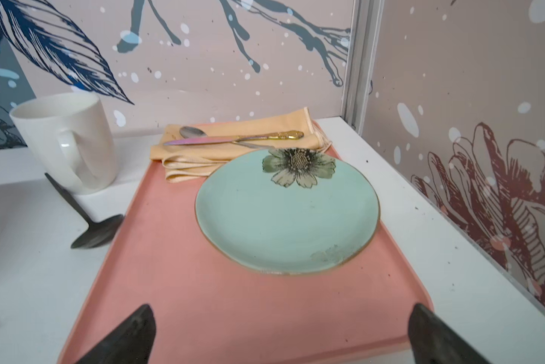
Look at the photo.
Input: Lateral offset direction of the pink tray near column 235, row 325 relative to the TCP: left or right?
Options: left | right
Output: left
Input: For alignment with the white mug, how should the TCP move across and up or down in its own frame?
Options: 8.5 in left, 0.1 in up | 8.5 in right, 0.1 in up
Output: 8.5 in left, 0.1 in up
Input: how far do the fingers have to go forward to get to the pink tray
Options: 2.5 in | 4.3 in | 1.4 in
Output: 2.5 in
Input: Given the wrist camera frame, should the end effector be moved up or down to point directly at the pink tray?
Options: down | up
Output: down
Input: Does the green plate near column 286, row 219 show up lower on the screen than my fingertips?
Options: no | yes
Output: no
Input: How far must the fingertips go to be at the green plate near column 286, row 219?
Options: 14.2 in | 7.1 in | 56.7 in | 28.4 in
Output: 7.1 in
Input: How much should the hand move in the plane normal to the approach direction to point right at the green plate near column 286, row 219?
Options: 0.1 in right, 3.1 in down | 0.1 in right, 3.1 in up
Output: 0.1 in right, 3.1 in down
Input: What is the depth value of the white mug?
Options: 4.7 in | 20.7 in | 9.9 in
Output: 9.9 in
